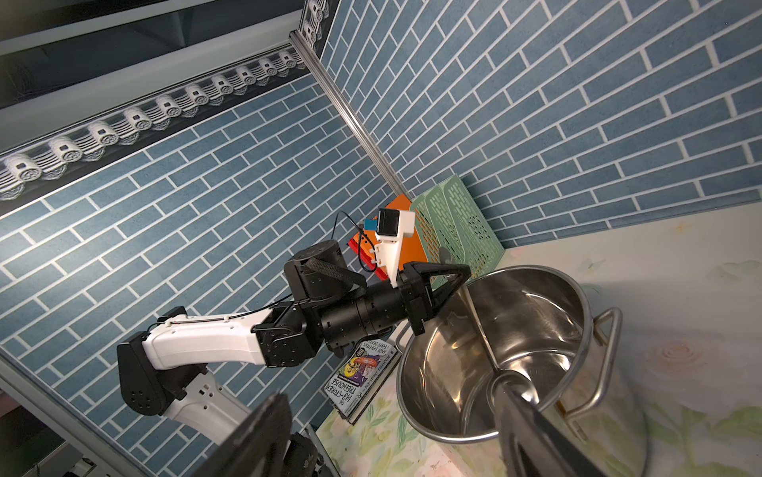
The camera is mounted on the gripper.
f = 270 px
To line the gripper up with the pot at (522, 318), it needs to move twenty-three centimetres right.
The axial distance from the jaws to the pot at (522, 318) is thirty centimetres.
